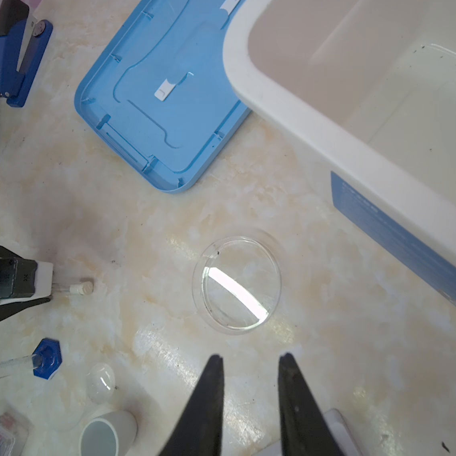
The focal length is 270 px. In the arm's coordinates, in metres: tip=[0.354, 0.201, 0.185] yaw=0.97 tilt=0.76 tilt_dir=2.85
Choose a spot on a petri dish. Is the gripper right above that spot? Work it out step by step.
Petri dish: pixel (235, 280)
Where the gripper would land: (296, 319)
Error right in the image ≈ -0.061 m
Error up in the image ≈ 0.036 m
Image right, in the arm's axes = (cos(yaw), sin(yaw)) = (cos(0.97), sin(0.97)) = (0.565, 0.825)
Image up, in the arm's axes = (-sin(yaw), cos(yaw)) = (-0.825, 0.565)
Move = error right × image right + error up × image up = -0.061 × (0.565, 0.825) + 0.036 × (-0.825, 0.565) = (-0.064, -0.030) m
New position = tip + move = (0.354, 0.201) + (-0.064, -0.030) = (0.290, 0.171) m
Length of the move = √((-0.064)² + (-0.030)²) = 0.071 m
Lined up (within 0.02 m)? 0.071 ≥ 0.02, so no
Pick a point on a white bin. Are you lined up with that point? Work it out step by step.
White bin: pixel (446, 93)
Where the gripper would land: (296, 319)
Error right in the image ≈ 0.155 m
Error up in the image ≈ 0.200 m
Image right, in the arm's axes = (cos(yaw), sin(yaw)) = (cos(0.97), sin(0.97)) = (0.565, 0.825)
Image up, in the arm's axes = (-sin(yaw), cos(yaw)) = (-0.825, 0.565)
Move = error right × image right + error up × image up = 0.155 × (0.565, 0.825) + 0.200 × (-0.825, 0.565) = (-0.077, 0.241) m
New position = tip + move = (0.354, 0.201) + (-0.077, 0.241) = (0.277, 0.442) m
Length of the move = √((-0.077)² + 0.241²) = 0.253 m
Lined up (within 0.02 m)? 0.253 ≥ 0.02, so no
